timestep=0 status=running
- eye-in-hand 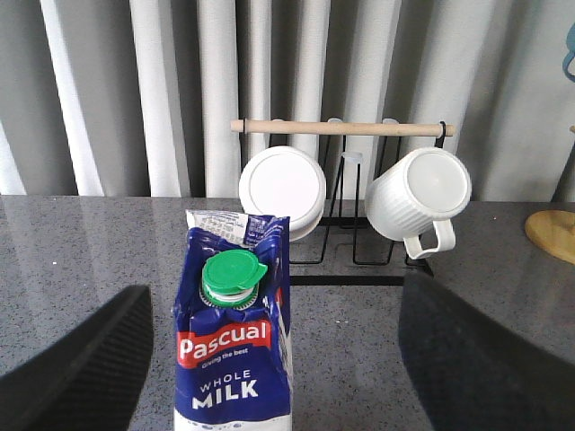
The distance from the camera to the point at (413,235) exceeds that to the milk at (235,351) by 9.7 in.
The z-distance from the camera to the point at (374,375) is 16.2 in.
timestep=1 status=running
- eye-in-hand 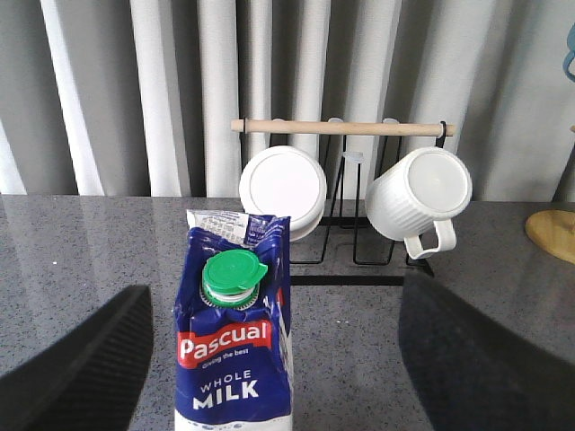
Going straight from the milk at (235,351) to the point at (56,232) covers 17.3 in.
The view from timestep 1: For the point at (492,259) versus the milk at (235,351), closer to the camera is the milk at (235,351).
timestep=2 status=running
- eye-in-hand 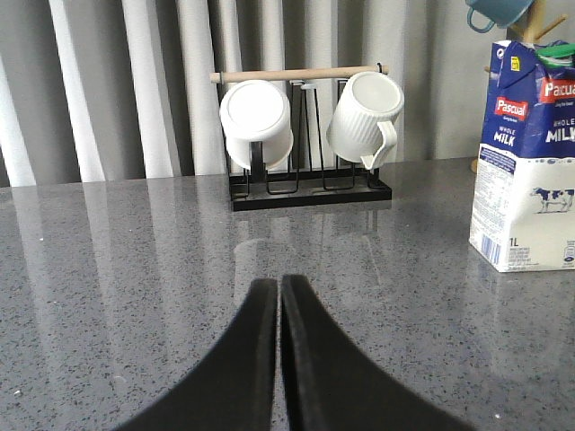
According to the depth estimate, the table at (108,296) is 15.4 in from the camera.
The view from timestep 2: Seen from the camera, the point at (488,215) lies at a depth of 16.6 in.
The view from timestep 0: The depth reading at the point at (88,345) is 3.1 in.
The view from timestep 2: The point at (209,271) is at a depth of 16.9 in.
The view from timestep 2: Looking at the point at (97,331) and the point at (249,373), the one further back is the point at (97,331).
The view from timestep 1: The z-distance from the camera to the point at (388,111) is 25.4 in.
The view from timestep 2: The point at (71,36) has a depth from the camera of 26.2 in.
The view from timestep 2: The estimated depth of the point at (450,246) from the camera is 18.4 in.
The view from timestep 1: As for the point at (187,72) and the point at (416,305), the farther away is the point at (187,72).
